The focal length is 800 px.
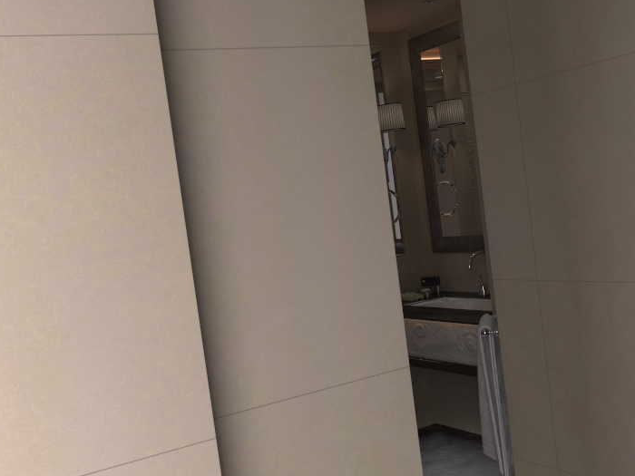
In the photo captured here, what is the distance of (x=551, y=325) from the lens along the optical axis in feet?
8.58

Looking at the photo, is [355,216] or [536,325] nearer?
[355,216]

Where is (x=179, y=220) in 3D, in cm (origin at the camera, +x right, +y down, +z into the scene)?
(-21, -3, 124)

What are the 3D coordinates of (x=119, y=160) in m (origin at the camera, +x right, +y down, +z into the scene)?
(-0.29, -0.11, 1.19)

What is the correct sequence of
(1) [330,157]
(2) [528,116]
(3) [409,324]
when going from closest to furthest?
(1) [330,157]
(2) [528,116]
(3) [409,324]

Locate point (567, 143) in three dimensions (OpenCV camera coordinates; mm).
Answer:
(750, -283, 2469)

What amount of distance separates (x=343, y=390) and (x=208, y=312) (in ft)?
1.05

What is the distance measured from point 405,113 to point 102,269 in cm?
412

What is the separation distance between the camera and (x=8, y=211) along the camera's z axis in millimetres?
1103

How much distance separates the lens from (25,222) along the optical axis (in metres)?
1.11

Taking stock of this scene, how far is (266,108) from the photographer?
1450 mm

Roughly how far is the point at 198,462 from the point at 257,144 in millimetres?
560

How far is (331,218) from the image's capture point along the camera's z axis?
4.97ft

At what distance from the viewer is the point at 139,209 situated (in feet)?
3.94

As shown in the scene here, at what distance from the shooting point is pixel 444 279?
5.04m

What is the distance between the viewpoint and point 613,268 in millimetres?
2384

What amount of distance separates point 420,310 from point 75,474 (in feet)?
11.1

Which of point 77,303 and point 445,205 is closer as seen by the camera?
point 77,303

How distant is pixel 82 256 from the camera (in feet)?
3.79

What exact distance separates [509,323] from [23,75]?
2033 millimetres

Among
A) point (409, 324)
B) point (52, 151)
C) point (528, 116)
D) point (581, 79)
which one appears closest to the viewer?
point (52, 151)

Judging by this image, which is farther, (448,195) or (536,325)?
(448,195)

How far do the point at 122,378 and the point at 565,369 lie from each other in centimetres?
178
